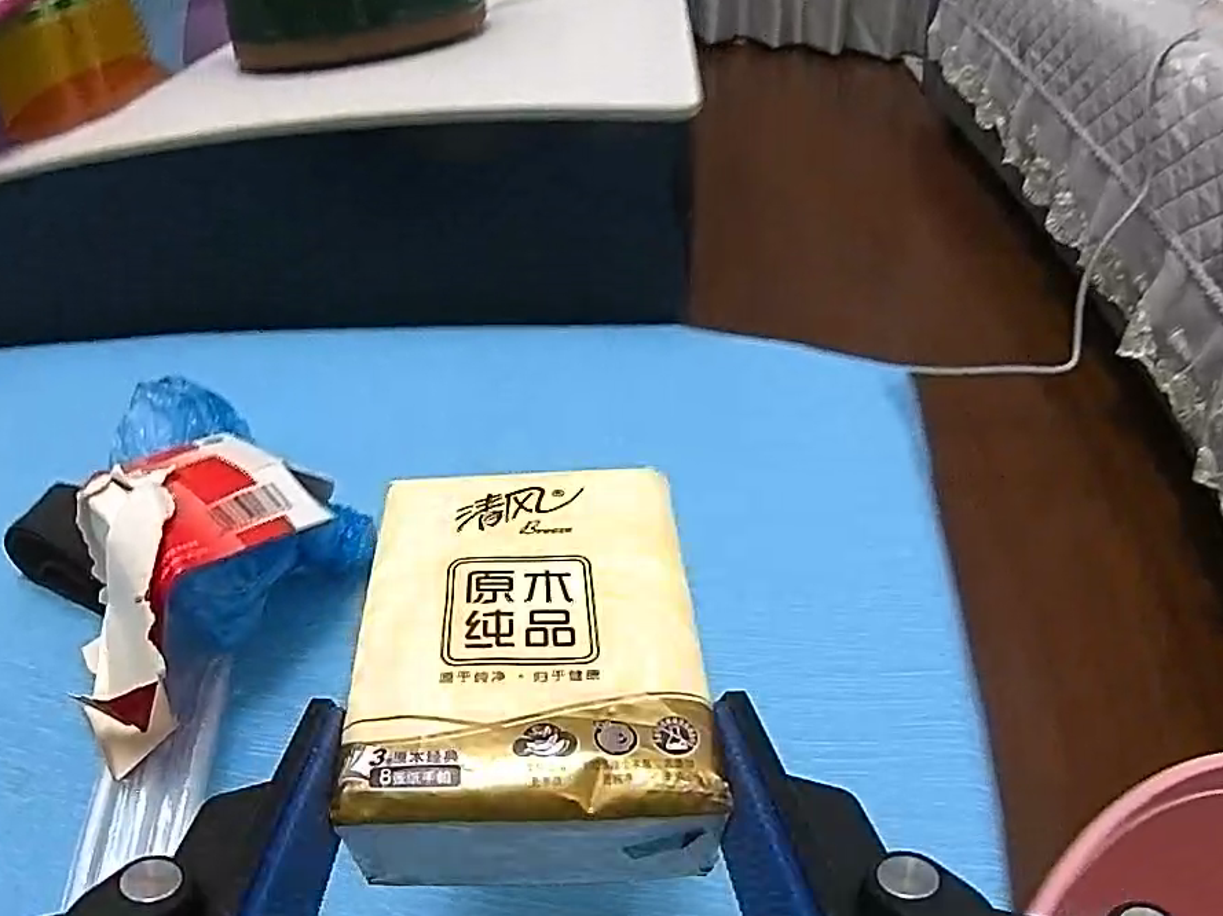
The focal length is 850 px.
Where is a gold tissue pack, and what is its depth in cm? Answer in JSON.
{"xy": [530, 695], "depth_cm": 11.5}
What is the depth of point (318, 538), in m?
0.240
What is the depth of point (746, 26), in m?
1.798
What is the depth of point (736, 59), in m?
1.757
